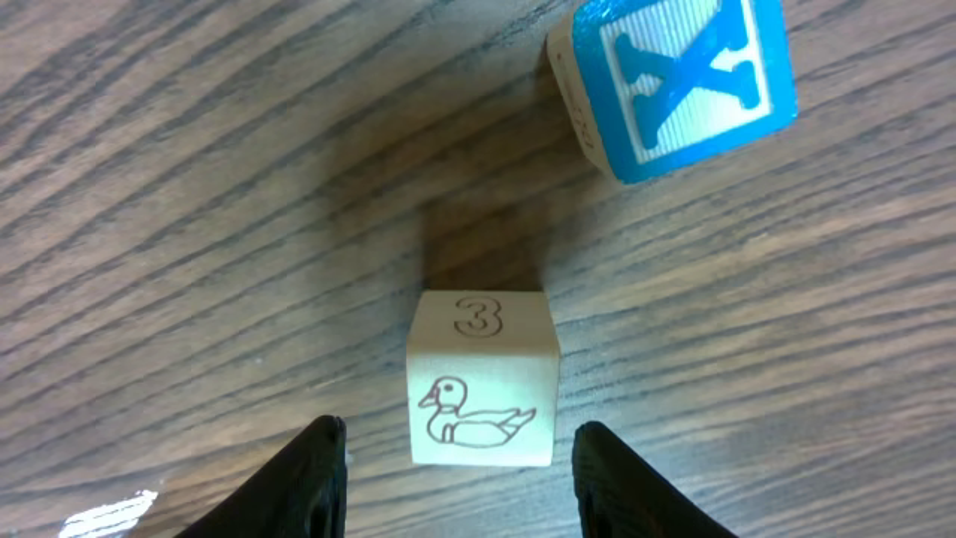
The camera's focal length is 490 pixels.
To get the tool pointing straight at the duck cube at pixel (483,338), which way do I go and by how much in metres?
0.002m right, 0.018m up
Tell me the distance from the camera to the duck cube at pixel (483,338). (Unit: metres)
0.097m
